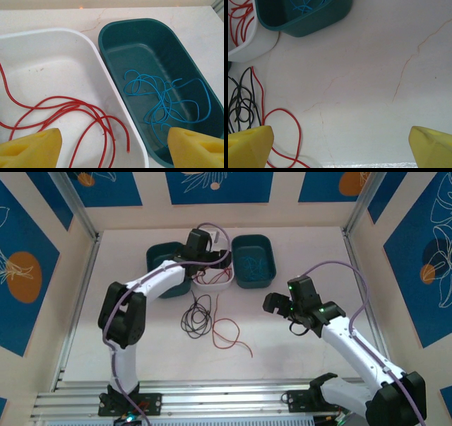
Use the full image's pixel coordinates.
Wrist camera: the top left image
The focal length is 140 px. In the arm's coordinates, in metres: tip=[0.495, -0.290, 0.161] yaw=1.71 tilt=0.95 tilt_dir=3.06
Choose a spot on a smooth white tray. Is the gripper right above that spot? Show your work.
Smooth white tray: pixel (52, 52)
Where the gripper would land: (88, 145)
Gap right in the picture ≈ -0.074 m
Gap up in the picture ≈ 0.141 m
Picture right, in the arm's axes = (cos(yaw), sin(yaw)) = (cos(1.71), sin(1.71)) = (-0.139, 0.990)
Picture up, in the arm's axes = (-sin(yaw), cos(yaw)) = (-0.990, -0.139)
Move = gap right · picture right + gap up · picture up = -0.074 · (-0.139, 0.990) + 0.141 · (-0.990, -0.139) = (-0.129, -0.093) m
New position = tip + move = (0.495, -0.290) + (-0.129, -0.093) = (0.366, -0.383) m
Distance to move = √((-0.129)² + (-0.093)²) = 0.159 m
Lined up (within 0.02 m)? 0.159 ≥ 0.02, so no
